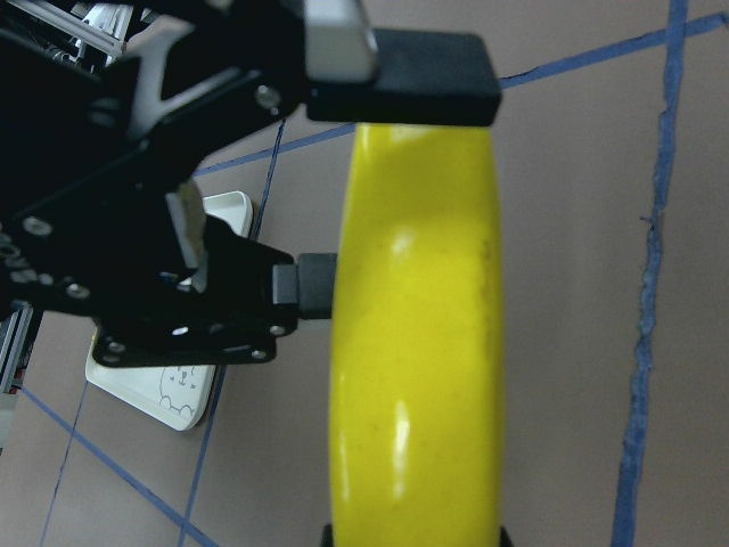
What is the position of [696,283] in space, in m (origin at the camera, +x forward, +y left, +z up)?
(0.252, -0.159, -0.006)

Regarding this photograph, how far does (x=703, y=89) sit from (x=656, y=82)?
0.084ft

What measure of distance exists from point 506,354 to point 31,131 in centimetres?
26.4

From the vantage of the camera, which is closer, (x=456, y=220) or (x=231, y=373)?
(x=456, y=220)

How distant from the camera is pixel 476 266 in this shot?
0.125 metres

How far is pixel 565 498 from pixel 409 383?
0.198 meters

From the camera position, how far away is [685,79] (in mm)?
281

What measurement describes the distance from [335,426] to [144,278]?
0.080 m

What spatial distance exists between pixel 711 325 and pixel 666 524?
9.3cm

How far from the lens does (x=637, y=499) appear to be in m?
0.246

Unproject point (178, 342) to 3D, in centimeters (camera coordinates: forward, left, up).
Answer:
(19.2, 6.8, -2.6)

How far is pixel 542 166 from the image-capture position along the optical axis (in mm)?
330

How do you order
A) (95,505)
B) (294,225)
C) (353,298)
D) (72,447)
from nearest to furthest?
(353,298) < (294,225) < (95,505) < (72,447)

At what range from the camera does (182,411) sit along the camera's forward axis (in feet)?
1.865

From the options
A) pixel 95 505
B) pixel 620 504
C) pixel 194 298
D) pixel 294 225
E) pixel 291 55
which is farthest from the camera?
pixel 95 505

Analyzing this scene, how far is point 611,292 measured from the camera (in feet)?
0.919

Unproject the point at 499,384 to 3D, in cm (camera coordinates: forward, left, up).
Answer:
(12.3, -3.1, -2.6)

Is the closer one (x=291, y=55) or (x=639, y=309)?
(x=291, y=55)

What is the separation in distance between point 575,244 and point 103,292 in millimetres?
245

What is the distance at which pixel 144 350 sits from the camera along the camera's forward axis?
19.0cm

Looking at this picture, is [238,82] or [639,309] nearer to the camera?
[238,82]

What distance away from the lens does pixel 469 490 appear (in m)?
0.115

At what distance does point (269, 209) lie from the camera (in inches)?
21.96
